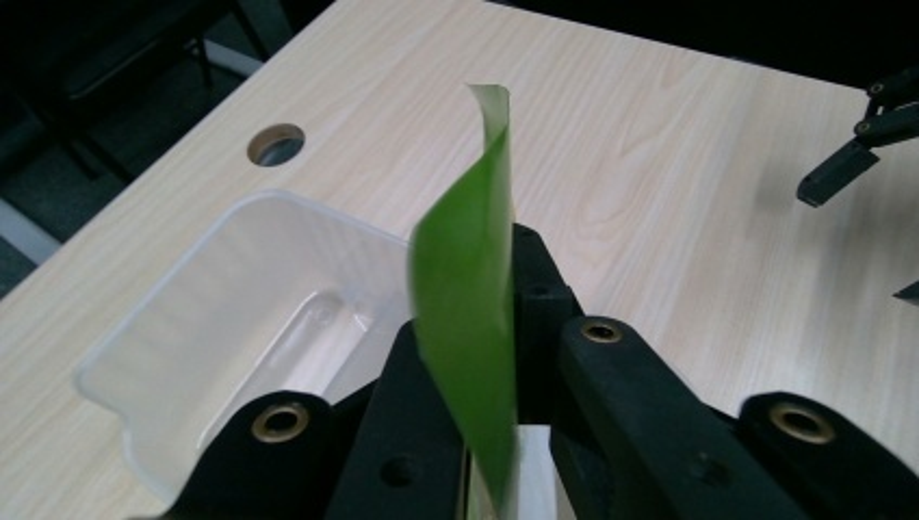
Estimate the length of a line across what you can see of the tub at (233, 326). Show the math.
True span ≈ 15.6 cm
Edge pixels: (121, 421), (387, 234)
Apparent span = √((387 - 121)² + (421 - 234)²) = 325 px
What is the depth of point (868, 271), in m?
0.290
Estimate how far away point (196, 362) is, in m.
0.253
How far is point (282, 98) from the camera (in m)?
0.426
